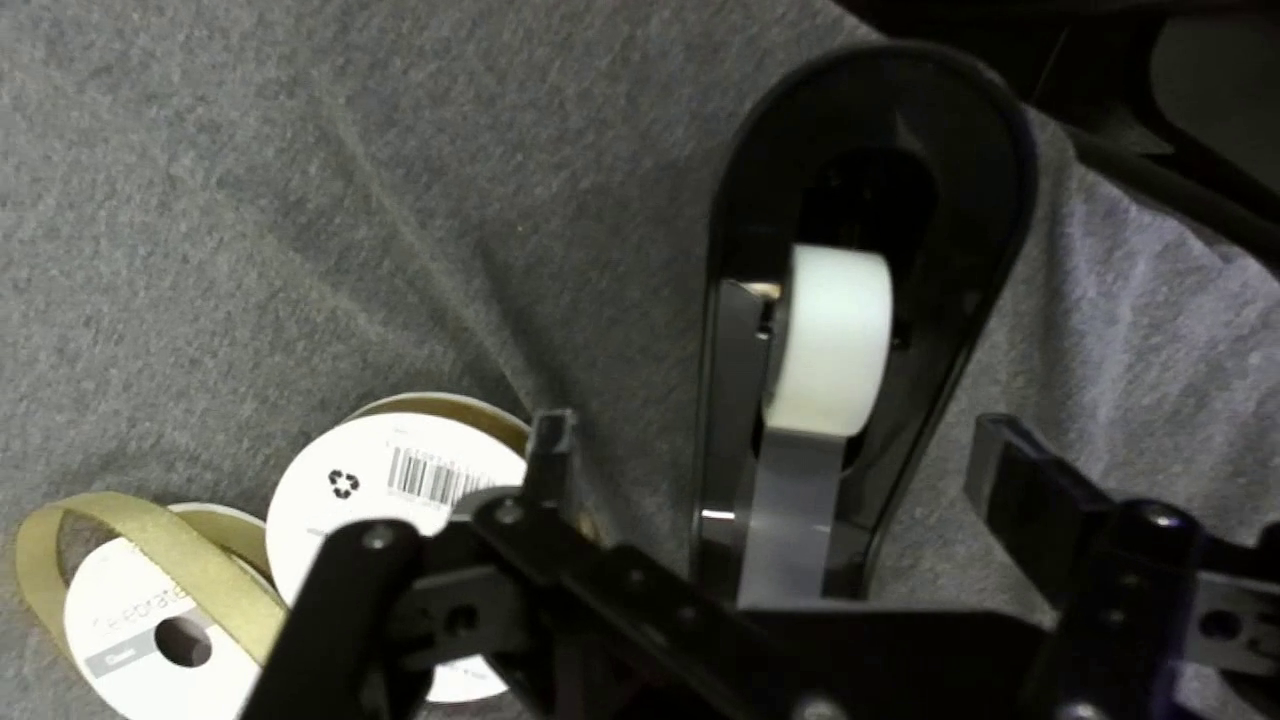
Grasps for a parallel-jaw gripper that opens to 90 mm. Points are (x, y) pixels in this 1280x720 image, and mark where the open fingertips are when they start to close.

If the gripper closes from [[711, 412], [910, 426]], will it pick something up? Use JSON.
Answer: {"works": true}

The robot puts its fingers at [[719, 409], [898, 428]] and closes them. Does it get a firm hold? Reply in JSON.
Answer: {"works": true}

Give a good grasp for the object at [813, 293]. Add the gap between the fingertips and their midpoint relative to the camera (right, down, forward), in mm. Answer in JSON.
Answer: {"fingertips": [[711, 431], [886, 458]], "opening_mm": 43, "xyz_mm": [39, 20, 182]}

